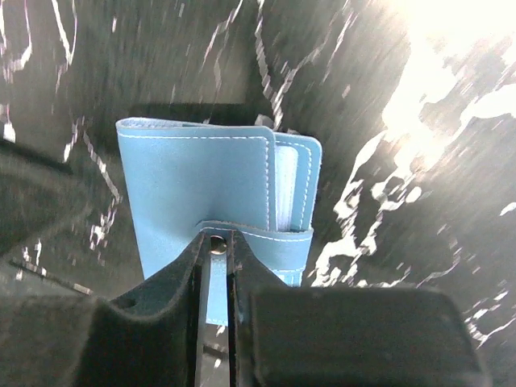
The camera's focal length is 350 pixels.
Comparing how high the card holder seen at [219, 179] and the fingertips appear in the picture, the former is higher.
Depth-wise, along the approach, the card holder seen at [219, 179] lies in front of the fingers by 1.3cm.
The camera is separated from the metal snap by 15.4cm.
